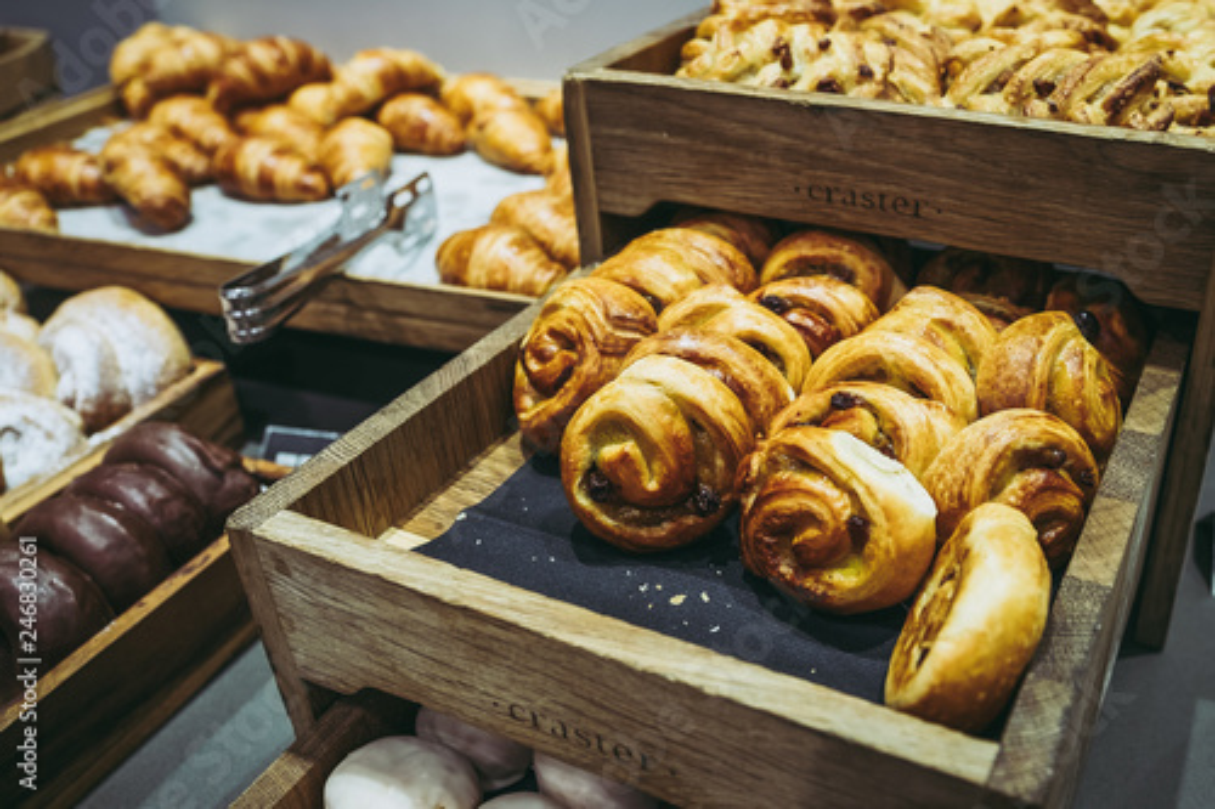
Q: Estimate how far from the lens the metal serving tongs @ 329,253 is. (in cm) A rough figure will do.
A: That's 105 centimetres.
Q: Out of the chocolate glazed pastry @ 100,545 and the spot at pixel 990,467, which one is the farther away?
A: That's the chocolate glazed pastry @ 100,545.
